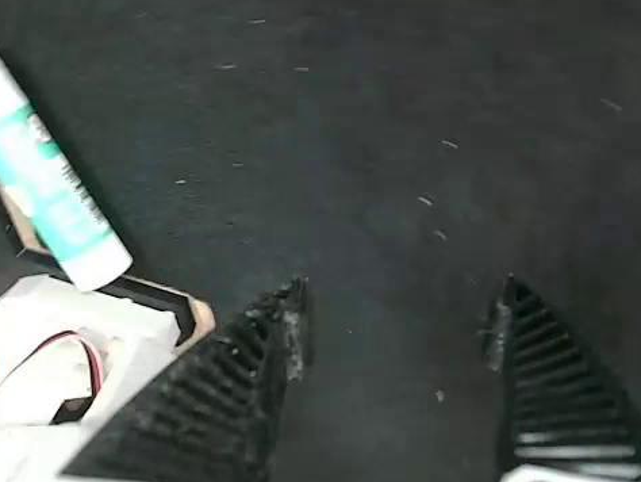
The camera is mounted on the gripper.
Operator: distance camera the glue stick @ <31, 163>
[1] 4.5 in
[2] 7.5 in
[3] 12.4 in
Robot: 2
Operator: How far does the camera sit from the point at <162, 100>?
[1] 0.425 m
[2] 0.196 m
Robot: 2
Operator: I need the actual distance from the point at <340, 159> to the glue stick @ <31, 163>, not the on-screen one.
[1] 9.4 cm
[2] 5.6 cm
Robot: 1
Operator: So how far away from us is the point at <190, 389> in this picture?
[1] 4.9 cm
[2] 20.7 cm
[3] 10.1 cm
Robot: 3
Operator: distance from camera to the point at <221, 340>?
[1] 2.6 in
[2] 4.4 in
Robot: 2
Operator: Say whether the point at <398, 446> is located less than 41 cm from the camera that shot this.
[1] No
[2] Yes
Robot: 2
